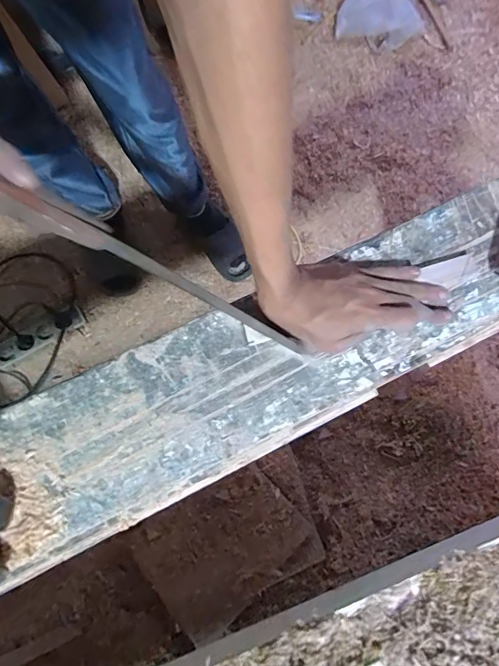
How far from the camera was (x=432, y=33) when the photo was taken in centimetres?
114.6

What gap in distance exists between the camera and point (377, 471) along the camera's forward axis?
75.9 cm

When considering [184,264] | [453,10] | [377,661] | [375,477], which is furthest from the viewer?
[453,10]

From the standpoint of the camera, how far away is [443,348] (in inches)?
14.72

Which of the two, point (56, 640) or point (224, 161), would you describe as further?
point (56, 640)

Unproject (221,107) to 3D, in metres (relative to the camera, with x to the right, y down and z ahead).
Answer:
(-0.014, -0.122, 0.215)

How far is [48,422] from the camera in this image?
37.6 centimetres

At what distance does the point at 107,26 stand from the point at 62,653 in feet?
2.905

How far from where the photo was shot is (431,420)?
2.474ft

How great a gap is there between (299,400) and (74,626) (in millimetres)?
587

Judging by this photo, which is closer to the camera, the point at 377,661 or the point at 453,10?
the point at 377,661

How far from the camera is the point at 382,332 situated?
1.239ft

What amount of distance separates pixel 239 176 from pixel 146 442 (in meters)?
0.239

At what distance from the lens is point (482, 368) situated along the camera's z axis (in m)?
0.819

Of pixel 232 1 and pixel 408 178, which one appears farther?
pixel 408 178

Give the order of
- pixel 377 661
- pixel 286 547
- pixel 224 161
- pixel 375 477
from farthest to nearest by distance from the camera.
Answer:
1. pixel 375 477
2. pixel 286 547
3. pixel 377 661
4. pixel 224 161

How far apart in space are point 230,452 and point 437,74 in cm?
126.0

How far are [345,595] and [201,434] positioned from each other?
0.179 m

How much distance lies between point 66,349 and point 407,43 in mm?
1251

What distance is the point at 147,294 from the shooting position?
102.0cm

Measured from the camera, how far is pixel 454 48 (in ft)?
3.730

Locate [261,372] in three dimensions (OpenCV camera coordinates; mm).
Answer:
(13, 34, 377)

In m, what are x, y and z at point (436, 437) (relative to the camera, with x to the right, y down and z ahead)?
(0.346, 0.190, 0.750)
